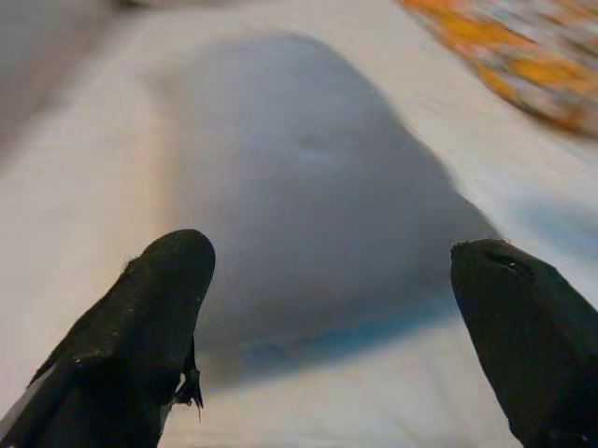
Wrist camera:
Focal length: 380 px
Given the point at <391, 399> and the point at <337, 71>, the farther one from the lens is the point at <337, 71>.
Given the point at <366, 367> and the point at <490, 252>, the farther one from the lens is the point at <366, 367>.
Given the point at <216, 121> and the point at <169, 264>, the farther one from the lens is the point at <216, 121>.
Relative to the camera, the point at <334, 373> sits at a depth of 30.9 cm.
Measured in 3D, the distance from the point at <391, 399> to the point at <366, 367> is 3.0 cm.
The segment joining the point at <490, 252> and the point at <169, 264> has a length of 7.0 cm.
The real-world distance between the point at <334, 373> and the point at <337, 71> is approximately 26.8 cm.
